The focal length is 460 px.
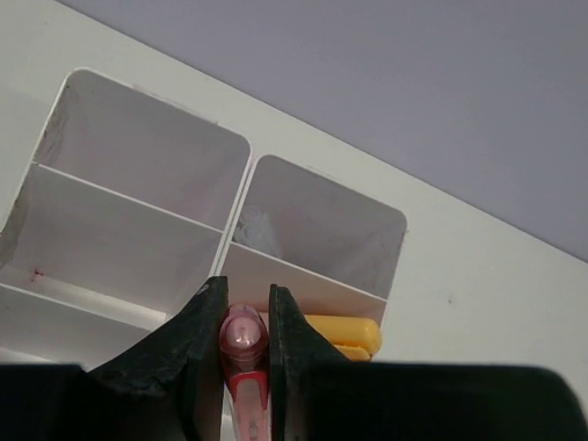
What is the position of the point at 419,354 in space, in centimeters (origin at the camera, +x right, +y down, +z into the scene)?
(10.6, 11.4, 38.8)

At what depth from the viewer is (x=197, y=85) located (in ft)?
1.457

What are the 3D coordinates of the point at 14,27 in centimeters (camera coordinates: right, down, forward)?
(-23.8, -16.4, 37.9)

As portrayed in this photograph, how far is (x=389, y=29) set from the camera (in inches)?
15.76

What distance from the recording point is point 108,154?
250mm

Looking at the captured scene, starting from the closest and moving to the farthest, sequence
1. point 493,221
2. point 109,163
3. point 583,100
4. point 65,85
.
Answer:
point 65,85
point 109,163
point 583,100
point 493,221

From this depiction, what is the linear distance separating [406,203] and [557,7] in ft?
0.683

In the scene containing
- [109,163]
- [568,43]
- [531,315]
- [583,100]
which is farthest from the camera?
[531,315]

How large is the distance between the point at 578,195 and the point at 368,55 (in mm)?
287

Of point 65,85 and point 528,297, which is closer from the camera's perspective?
point 65,85

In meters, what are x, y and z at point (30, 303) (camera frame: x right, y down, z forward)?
(-0.116, 0.037, 0.192)

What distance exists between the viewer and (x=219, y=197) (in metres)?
0.257

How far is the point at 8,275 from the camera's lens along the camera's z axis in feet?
0.711

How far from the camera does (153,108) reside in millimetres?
225

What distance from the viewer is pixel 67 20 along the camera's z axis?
411 millimetres

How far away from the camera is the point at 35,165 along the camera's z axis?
0.638ft

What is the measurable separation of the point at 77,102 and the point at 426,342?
1.079 ft

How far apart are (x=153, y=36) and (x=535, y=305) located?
0.479m

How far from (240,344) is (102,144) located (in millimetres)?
180

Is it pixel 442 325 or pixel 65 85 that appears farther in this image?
pixel 442 325

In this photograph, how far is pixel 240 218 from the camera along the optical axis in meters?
0.229

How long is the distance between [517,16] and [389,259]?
9.88 inches

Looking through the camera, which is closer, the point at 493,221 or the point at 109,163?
the point at 109,163
